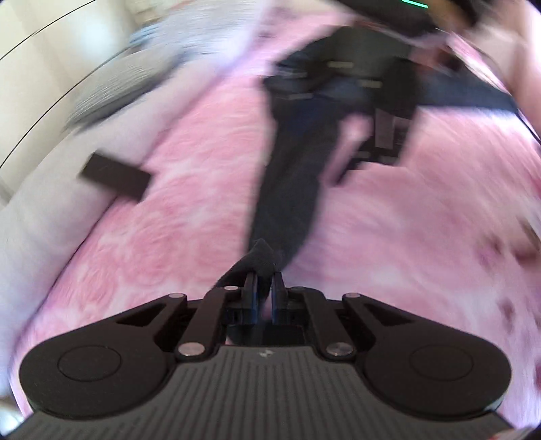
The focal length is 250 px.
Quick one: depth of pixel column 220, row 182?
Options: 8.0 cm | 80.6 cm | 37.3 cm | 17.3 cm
37.3 cm

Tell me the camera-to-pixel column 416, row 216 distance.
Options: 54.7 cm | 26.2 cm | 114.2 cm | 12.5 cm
26.2 cm

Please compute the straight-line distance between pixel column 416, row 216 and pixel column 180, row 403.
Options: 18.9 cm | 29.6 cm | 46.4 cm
29.6 cm

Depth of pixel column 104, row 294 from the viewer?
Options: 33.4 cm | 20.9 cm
33.4 cm

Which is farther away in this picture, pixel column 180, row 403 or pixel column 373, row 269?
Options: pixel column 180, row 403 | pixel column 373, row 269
pixel column 373, row 269

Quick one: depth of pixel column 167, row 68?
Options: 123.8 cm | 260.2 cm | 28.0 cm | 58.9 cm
58.9 cm

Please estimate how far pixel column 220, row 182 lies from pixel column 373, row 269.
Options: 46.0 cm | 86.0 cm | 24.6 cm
24.6 cm

